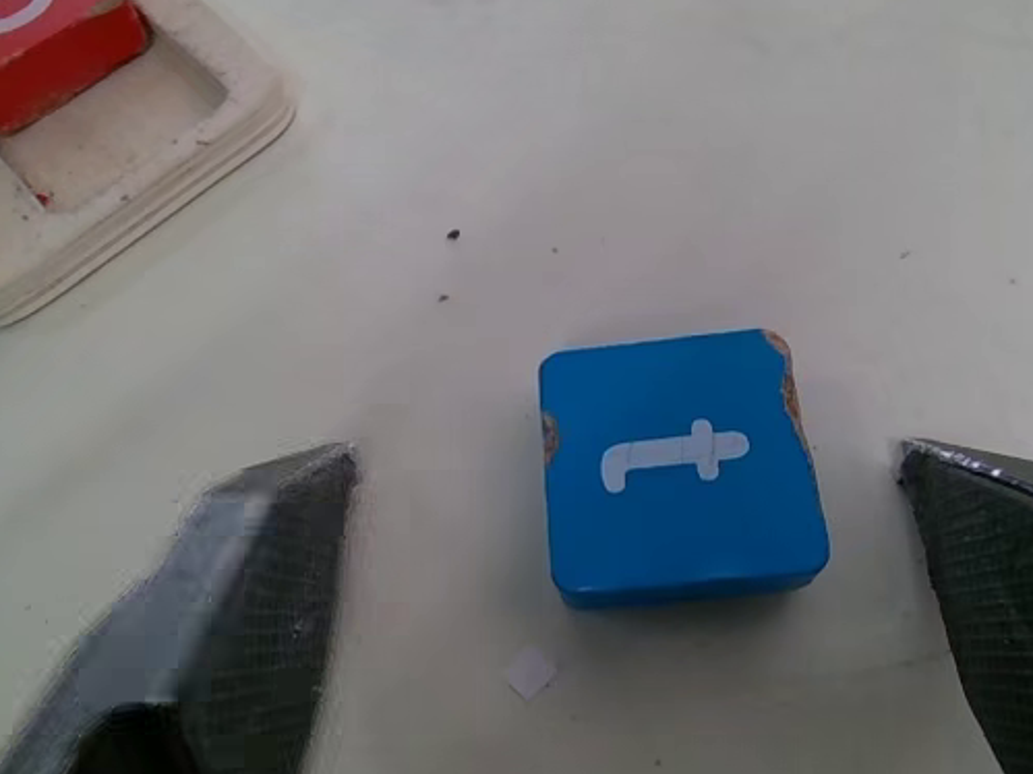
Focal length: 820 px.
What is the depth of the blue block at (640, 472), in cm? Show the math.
Physical size ~ 2.9 cm
Endpoints: (547, 481), (811, 456)
Apparent size = sqrt((811 - 547)**2 + (481 - 456)**2) = 265 px
Distance from the camera = focal length * physical size / apparent size = 820 * 2.9 / 265 = 9.0 cm
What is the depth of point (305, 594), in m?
0.082
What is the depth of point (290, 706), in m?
0.076
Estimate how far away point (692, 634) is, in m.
0.094
